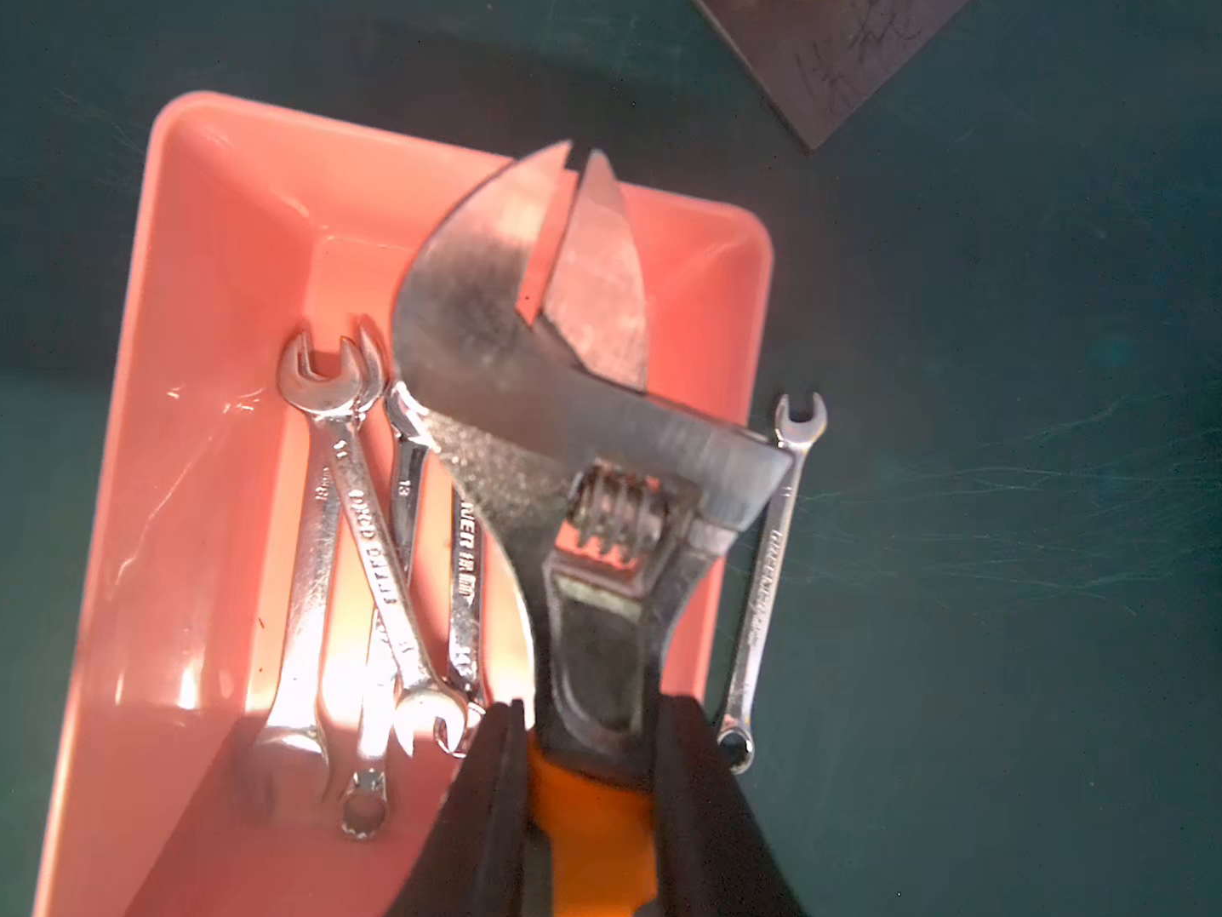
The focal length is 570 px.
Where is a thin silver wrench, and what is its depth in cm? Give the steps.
Position in the image: (332, 401)
Opposite edges: (332, 378), (416, 731)
Span in pixels = sqrt((416 - 332)^2 + (731 - 378)^2) = 363 px
True span ≈ 13.3 cm
Distance from the camera = focal length * true span / span in pixels = 570 * 13.3 / 363 = 20.9 cm
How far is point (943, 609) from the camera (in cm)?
25.3
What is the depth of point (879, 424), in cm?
24.8
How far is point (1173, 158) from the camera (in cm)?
26.3
